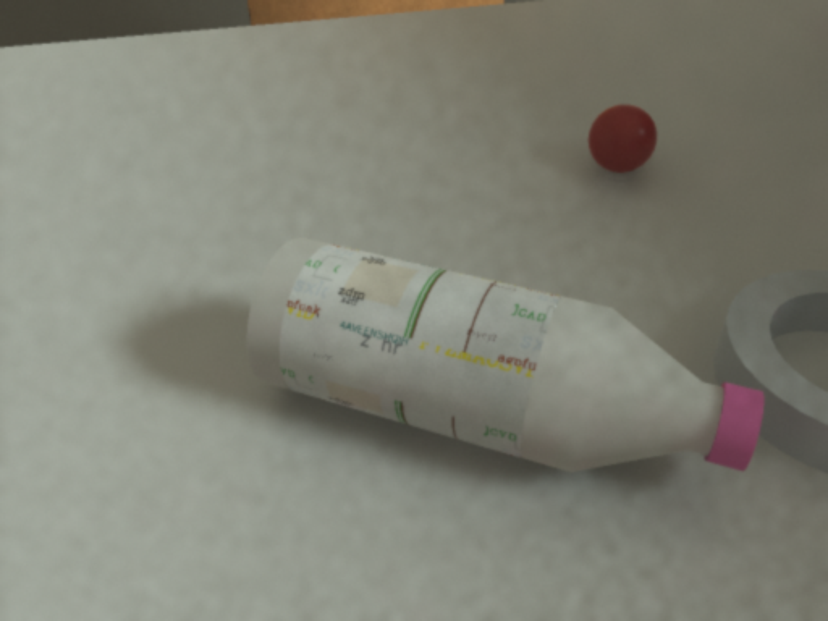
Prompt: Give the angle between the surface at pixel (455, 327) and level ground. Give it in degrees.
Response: 29 degrees.

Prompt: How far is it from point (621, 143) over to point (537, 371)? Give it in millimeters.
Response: 245 millimetres.

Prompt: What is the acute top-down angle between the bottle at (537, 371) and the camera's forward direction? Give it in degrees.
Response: 68 degrees.

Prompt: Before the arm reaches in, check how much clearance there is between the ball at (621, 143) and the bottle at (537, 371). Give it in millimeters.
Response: 187 millimetres.

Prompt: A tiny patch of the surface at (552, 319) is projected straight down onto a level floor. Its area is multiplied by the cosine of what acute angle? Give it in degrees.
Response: 5 degrees.

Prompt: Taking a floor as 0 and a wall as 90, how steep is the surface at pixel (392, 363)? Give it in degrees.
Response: 62 degrees.

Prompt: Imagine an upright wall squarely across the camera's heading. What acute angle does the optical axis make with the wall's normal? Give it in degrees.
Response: 40 degrees.

